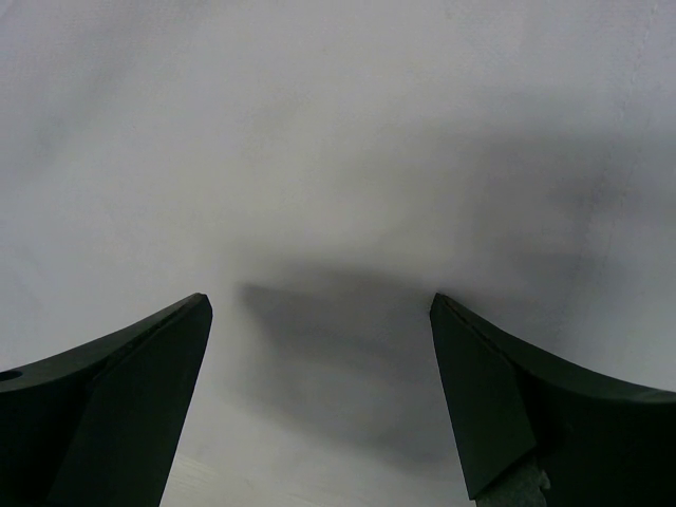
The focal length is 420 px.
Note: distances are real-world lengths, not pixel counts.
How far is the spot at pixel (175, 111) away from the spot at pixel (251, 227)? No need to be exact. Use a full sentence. Taking depth into account, the spot at pixel (175, 111) and the spot at pixel (251, 227) are 5 cm apart.
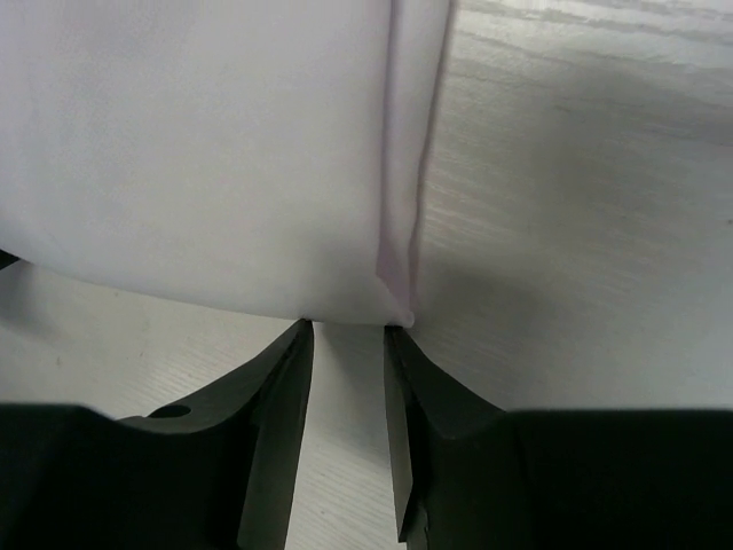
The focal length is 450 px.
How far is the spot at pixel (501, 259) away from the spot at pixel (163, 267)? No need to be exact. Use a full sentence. Taking depth into account, the spot at pixel (501, 259) and the spot at pixel (163, 267) are 11 cm apart.
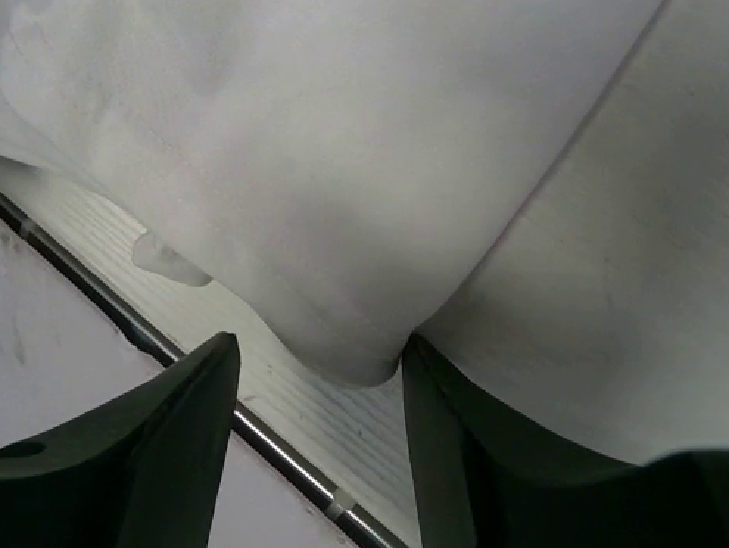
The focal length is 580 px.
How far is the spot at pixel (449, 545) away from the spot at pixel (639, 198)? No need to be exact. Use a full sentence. Taking depth into account, the spot at pixel (449, 545) and the spot at pixel (639, 198) are 7 cm apart.
